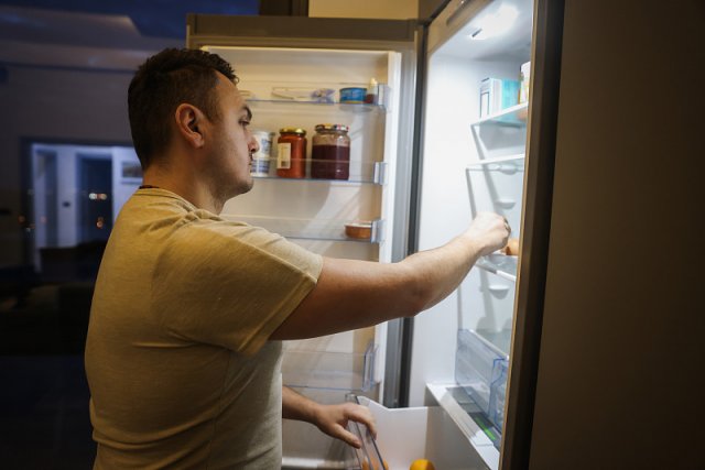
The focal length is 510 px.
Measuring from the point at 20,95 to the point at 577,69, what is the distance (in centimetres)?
260

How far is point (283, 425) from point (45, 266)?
1.78m

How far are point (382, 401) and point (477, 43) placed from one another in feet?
3.66

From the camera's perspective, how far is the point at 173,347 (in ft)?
2.85

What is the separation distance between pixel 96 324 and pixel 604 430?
85 centimetres

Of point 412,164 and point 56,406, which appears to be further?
point 56,406

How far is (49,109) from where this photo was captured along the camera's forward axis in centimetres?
251

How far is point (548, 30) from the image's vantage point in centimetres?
86

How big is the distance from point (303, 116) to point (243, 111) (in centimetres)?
60

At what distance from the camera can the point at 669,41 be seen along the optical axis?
0.61 metres

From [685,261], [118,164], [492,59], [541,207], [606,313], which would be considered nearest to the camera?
[685,261]

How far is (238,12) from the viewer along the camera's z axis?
212 cm

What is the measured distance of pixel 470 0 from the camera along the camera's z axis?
3.95 ft

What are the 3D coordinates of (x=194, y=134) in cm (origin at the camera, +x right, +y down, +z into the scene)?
(-31, -19, 99)

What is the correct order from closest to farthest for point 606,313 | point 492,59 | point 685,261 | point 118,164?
point 685,261, point 606,313, point 492,59, point 118,164

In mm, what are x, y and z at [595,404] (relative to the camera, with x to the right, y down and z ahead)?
(351, 245, 737)

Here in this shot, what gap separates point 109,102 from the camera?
2.54 meters

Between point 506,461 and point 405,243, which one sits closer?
point 506,461

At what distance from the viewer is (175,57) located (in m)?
1.03

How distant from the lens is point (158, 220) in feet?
2.86

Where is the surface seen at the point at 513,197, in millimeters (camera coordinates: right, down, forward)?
(494, -115, 1562)

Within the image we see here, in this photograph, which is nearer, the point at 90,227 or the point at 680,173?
the point at 680,173

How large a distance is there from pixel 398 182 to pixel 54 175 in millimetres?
1994
